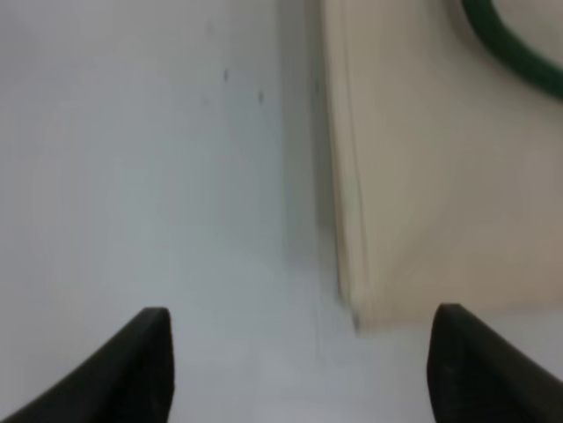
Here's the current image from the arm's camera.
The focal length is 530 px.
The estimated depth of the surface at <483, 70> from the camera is 11.5 inches.
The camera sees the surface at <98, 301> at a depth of 12.6 inches.
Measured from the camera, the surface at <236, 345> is 12.8 inches away.
